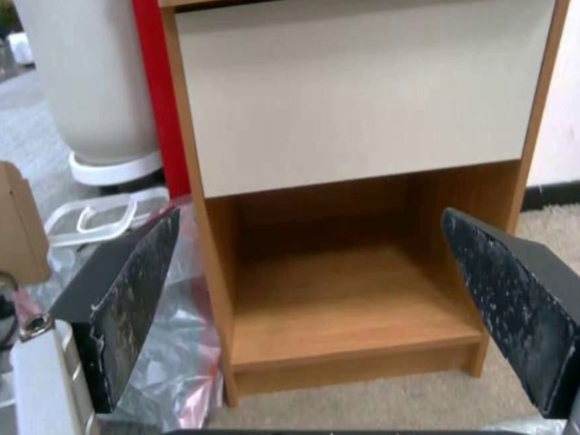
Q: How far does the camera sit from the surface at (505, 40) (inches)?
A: Looks like 12.7 in.
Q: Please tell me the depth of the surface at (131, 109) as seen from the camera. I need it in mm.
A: The camera is 861 mm from the surface at (131, 109).
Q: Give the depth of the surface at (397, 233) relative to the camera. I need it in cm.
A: The camera is 65.6 cm from the surface at (397, 233).
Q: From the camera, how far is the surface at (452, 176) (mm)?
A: Maybe 518 mm.
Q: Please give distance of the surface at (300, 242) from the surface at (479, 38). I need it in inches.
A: Looks like 16.1 in.
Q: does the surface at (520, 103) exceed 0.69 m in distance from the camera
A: no
